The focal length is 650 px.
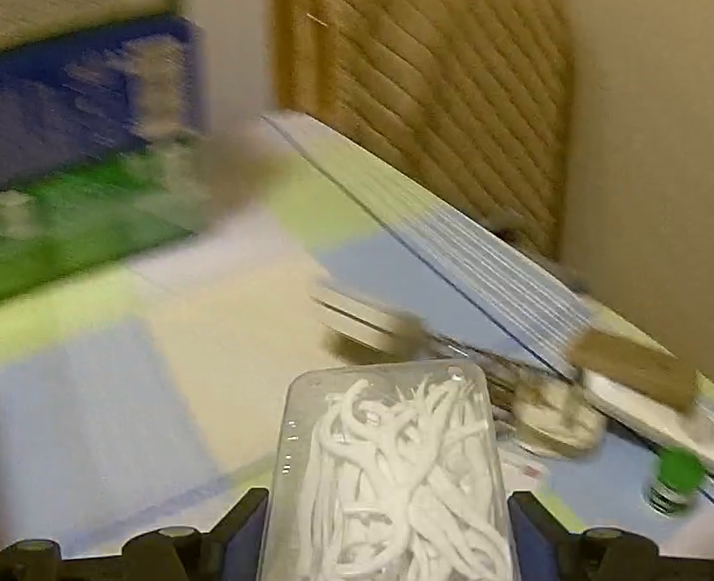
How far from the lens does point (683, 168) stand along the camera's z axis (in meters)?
0.87

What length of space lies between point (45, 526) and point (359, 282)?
0.951 ft

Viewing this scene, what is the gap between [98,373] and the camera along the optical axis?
1.375ft

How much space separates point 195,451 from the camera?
1.210 feet

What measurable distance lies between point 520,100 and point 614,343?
565mm

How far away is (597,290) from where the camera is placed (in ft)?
3.59

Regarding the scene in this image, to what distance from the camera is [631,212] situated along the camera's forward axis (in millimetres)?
977

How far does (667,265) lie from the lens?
950 millimetres

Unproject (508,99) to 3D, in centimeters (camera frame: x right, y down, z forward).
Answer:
(20.9, -27.1, 87.5)

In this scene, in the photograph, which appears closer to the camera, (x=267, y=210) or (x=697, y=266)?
(x=267, y=210)

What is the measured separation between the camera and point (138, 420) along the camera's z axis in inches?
15.18

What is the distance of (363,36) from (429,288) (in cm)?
36.6

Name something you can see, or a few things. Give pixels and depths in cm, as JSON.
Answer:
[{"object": "padded chair", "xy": [434, 79], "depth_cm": 79.6}, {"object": "small green-capped jar", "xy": [670, 477], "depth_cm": 30.7}, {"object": "tan flat box", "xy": [635, 363], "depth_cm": 39.6}, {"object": "white plug", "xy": [552, 420], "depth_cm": 35.9}, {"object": "table", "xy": [58, 392], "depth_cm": 40.3}]

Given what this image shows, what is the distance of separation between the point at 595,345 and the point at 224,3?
2.165 feet

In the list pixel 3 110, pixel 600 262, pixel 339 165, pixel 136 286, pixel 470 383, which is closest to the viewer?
pixel 470 383

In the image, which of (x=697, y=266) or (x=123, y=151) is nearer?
(x=123, y=151)

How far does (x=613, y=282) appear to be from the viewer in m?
1.06

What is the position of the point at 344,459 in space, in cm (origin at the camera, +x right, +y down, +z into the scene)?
(-0.3, 3.9, 14.7)
